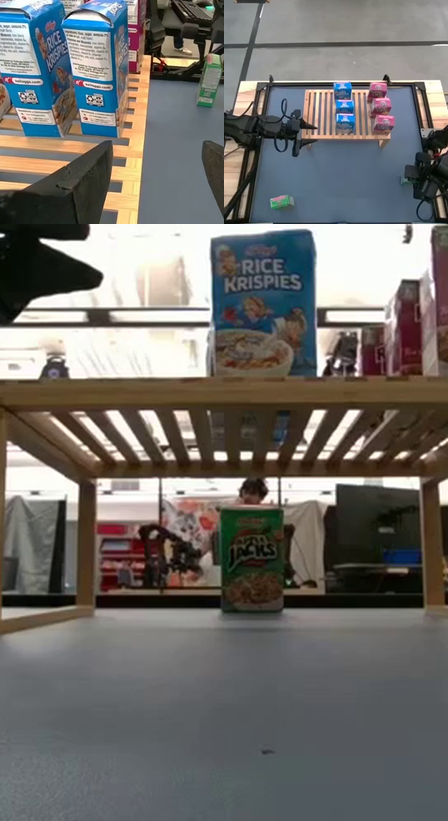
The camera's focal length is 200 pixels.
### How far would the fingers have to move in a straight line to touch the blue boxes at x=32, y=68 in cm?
about 12.5 cm

